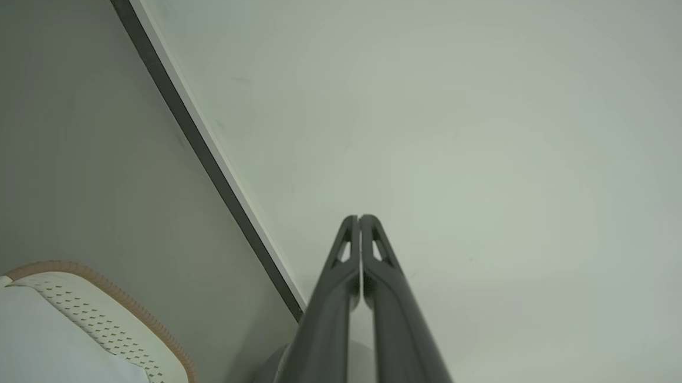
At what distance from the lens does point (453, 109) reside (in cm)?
60.6

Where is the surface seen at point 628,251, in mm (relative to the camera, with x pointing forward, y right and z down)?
(687, 762, 158)

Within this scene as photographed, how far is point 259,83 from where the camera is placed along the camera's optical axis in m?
0.639

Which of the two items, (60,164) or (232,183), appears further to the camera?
(232,183)

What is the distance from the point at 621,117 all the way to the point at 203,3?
889 mm

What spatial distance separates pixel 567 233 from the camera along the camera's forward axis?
69.5cm

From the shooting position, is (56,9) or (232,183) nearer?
(56,9)

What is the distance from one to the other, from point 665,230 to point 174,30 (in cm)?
124.8

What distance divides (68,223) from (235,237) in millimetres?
395

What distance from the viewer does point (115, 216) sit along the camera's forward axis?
513 mm

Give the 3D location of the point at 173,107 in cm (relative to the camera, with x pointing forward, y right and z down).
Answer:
(68.4, -39.3, -19.7)

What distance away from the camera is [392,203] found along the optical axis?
73.1 cm

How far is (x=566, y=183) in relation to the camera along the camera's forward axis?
638 mm

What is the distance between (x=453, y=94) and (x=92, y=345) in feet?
2.424

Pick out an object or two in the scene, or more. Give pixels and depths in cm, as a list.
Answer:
- basket (89,329): 36.8 cm

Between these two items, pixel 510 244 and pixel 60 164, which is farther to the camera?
pixel 510 244

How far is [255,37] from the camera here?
597mm

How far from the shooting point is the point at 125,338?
1.239ft
